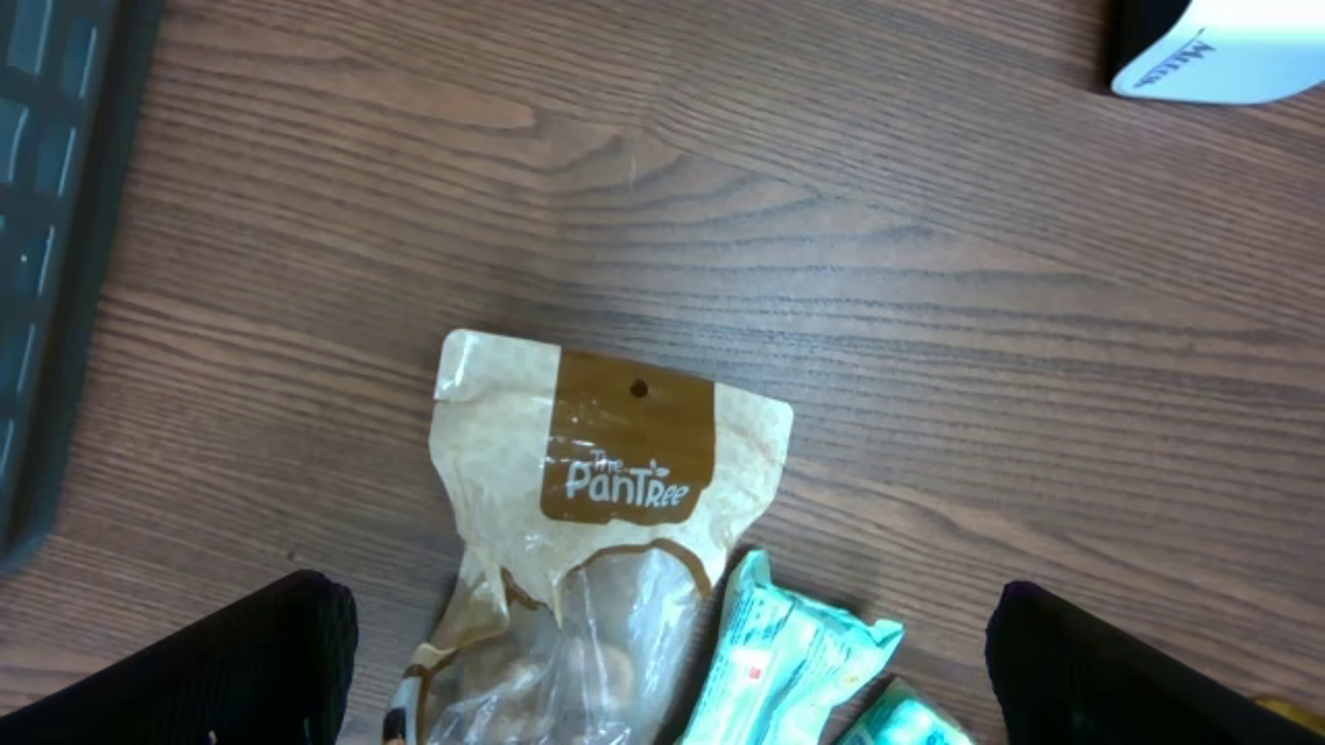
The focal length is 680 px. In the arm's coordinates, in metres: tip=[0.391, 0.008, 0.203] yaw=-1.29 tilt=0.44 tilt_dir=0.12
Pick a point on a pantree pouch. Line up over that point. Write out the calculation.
Pantree pouch: pixel (609, 458)
Where the gripper would land: (630, 456)
Error right in the image ≈ -0.008 m
Error up in the image ≈ -0.001 m
Image right, in the arm's axes = (cos(yaw), sin(yaw)) = (cos(-1.29), sin(-1.29)) = (0.277, -0.961)
Image up, in the arm's axes = (-sin(yaw), cos(yaw)) = (0.961, 0.277)
Move = error right * image right + error up * image up = -0.008 * (0.277, -0.961) + (-0.001) * (0.961, 0.277) = (-0.003, 0.007) m
Target = tip + move = (0.391, 0.008) + (-0.003, 0.007) = (0.388, 0.015) m
Distance to move = sqrt((-0.003)^2 + 0.007^2) = 0.008 m
Lined up to begin with (within 0.02 m)? 0.008 < 0.02, so yes
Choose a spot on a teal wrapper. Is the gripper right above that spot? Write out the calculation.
Teal wrapper: pixel (891, 714)
Where the gripper would land: (630, 456)
Error right in the image ≈ 0.116 m
Error up in the image ≈ -0.119 m
Image right, in the arm's axes = (cos(yaw), sin(yaw)) = (cos(-1.29), sin(-1.29)) = (0.277, -0.961)
Image up, in the arm's axes = (-sin(yaw), cos(yaw)) = (0.961, 0.277)
Move = error right * image right + error up * image up = 0.116 * (0.277, -0.961) + (-0.119) * (0.961, 0.277) = (-0.082, -0.144) m
Target = tip + move = (0.391, 0.008) + (-0.082, -0.144) = (0.309, -0.136) m
Distance to move = sqrt((-0.082)^2 + (-0.144)^2) = 0.166 m
Lined up (within 0.02 m)? 0.166 >= 0.02, so no
